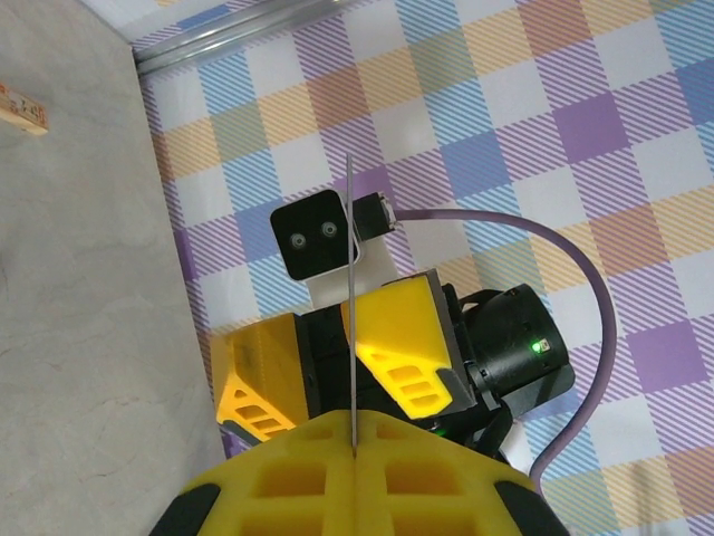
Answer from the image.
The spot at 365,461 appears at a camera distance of 6.9cm.
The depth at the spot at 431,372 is 14.9cm.
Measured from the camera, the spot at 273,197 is 73.2cm away.
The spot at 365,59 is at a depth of 72.1cm.
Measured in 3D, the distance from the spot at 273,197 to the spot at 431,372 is 62.3cm.
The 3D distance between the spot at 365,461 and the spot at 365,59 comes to 75.3cm.
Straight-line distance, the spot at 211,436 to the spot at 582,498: 54.9cm.
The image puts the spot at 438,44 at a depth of 70.4cm.
